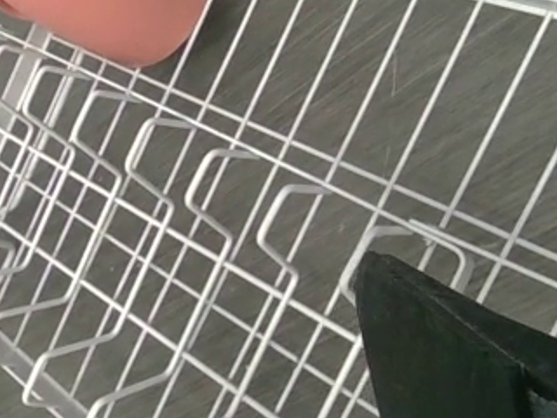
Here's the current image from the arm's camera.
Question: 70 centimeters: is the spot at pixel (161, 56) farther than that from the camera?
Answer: No

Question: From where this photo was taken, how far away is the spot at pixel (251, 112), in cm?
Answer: 41.0 centimeters

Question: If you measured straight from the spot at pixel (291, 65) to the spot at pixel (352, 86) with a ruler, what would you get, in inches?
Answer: 1.5 inches

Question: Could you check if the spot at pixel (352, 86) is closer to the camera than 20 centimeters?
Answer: No

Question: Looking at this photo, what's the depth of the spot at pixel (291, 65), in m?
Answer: 0.402 meters

